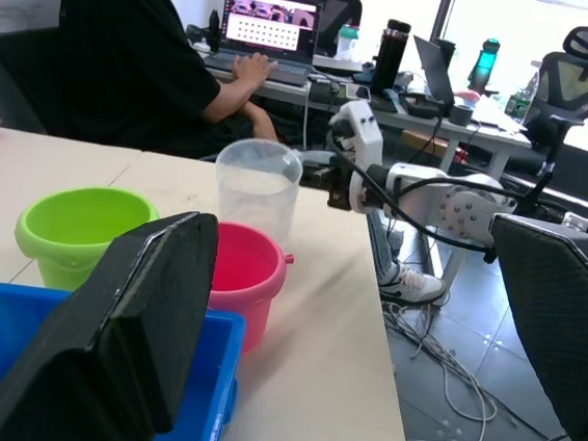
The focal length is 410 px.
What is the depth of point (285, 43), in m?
1.407
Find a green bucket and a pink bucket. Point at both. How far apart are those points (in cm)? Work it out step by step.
Green bucket: pixel (68, 229), depth ≈ 39.2 cm
Pink bucket: pixel (250, 268), depth ≈ 40.8 cm
Gap in the image plane ≈ 17.9 cm
Depth gap = 40.8 - 39.2 = 1.6 cm
Straight-line distance = sqrt(gap in the image plane^2 + depth gap^2) = sqrt(17.9^2 + 1.6^2) = 18.0 cm
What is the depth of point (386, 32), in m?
1.178
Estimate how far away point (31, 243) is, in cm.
32.8
